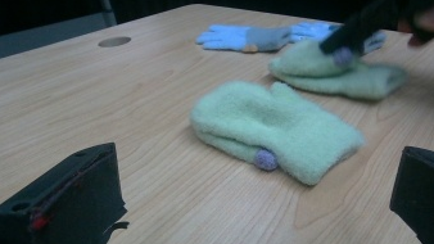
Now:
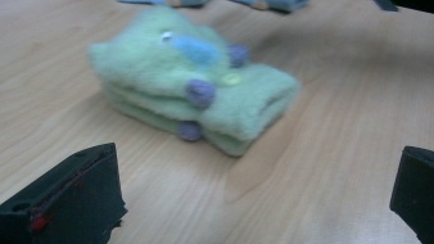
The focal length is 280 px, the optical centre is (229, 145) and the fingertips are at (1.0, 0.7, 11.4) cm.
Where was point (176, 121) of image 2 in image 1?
[253, 151]
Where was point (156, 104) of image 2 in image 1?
[231, 143]
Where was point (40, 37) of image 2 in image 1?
[142, 79]
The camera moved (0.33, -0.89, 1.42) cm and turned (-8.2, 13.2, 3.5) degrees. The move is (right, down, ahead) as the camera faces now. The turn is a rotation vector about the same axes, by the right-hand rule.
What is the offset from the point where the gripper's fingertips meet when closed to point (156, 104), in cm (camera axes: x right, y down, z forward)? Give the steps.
Match in image 1: (231, 143)
Lens distortion: small
With the camera's turn undone = (231, 143) rotated by (8.2, -13.2, -3.5) degrees = (164, 104)
Disparity in x = 164 - 156 = 8 px, too small to triangulate
Estimated depth ≈ 16.1 cm
Right of the camera = (x - centre x) * depth / focal length = (156 - 229) * 16.1 / 280 = -4.2 cm
Down from the camera = (y - centre y) * depth / focal length = (104 - 145) * 16.1 / 280 = -2.4 cm
From the fingertips = (right, down, depth) - fingertips = (-4.2, -2.4, 16.1) - (1.0, 0.7, 11.4) = (-5.2, -3.1, 4.7) cm
Would the fingertips close on that exact spot? no
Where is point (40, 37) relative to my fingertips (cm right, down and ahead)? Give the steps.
Match in image 1: (142, 79)
Lens distortion: small, but the point shifts too little to triangulate reliably
Estimated depth ≈ 25.4 cm
Right of the camera ≈ -17.4 cm
Down from the camera ≈ -9.9 cm
From the fingertips = (right, down, depth) - fingertips = (-17.4, -9.9, 25.4) - (1.0, 0.7, 11.4) = (-18.4, -10.6, 14.0) cm
Would the fingertips close on that exact spot? no
